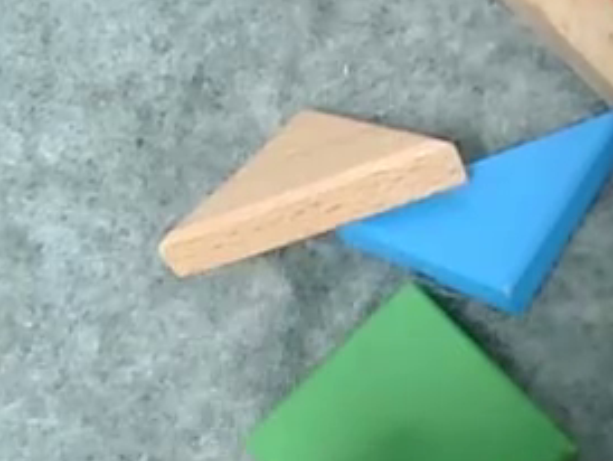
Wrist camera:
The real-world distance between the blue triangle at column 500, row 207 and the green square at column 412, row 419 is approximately thirty-one millimetres.
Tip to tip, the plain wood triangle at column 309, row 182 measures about thirty-seven millimetres.
